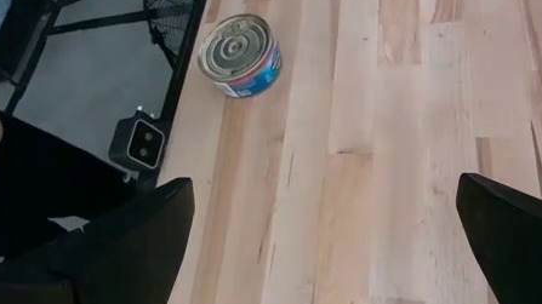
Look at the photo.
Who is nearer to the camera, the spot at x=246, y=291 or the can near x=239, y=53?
Between the spot at x=246, y=291 and the can near x=239, y=53, the lens is nearest to the spot at x=246, y=291.

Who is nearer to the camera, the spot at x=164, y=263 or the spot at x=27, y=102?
Between the spot at x=164, y=263 and the spot at x=27, y=102, the lens is nearest to the spot at x=164, y=263.

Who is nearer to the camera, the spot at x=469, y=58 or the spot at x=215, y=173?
Between the spot at x=469, y=58 and the spot at x=215, y=173, the lens is nearest to the spot at x=469, y=58.

